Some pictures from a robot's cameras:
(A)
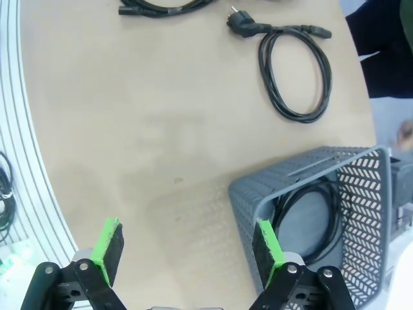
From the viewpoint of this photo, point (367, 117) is 39.1 centimetres away.
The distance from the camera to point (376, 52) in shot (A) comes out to 62.0 centimetres.
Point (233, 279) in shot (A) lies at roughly 37.4 centimetres from the camera.
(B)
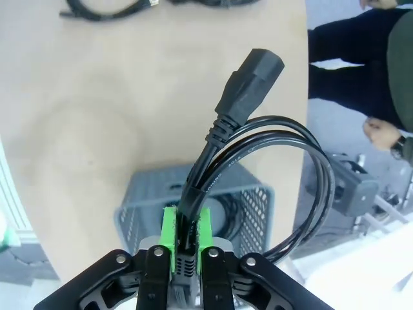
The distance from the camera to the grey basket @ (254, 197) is 38.1 centimetres.
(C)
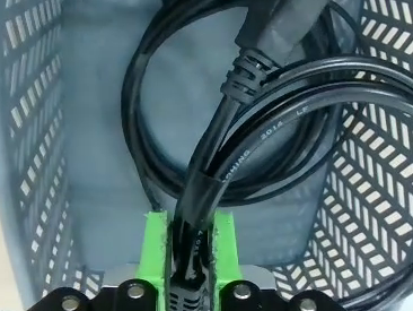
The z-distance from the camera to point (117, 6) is 23.9 centimetres.
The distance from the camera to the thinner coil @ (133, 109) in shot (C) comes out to 25.5 centimetres.
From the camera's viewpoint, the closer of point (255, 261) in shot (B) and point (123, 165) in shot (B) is point (255, 261) in shot (B).
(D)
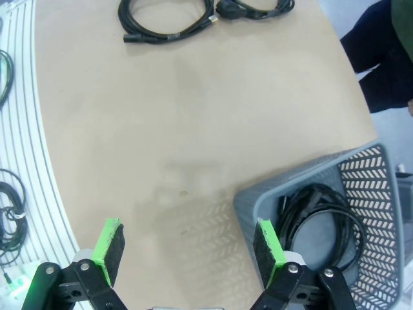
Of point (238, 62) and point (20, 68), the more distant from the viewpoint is point (20, 68).
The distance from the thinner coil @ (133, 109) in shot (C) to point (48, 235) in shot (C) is 9.4 centimetres.
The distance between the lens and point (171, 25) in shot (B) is 32.4 centimetres.
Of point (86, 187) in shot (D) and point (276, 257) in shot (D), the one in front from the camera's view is point (276, 257) in shot (D).
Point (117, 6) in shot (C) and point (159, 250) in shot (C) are 17.1 centimetres apart.
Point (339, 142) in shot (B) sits 148.2 centimetres from the camera.
